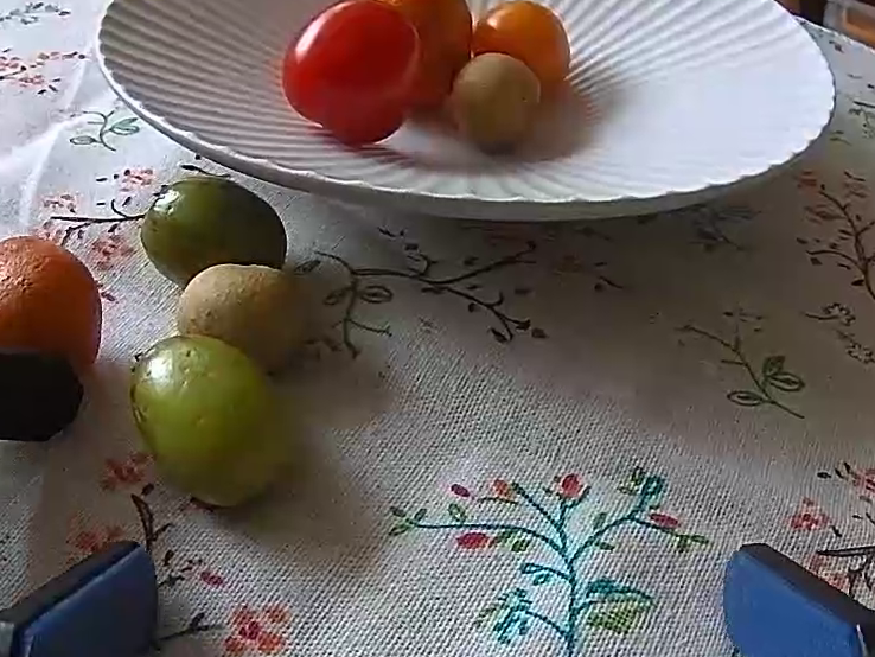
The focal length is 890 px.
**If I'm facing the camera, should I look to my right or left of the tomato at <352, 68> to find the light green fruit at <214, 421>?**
right

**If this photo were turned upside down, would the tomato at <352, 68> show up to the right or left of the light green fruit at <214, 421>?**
left

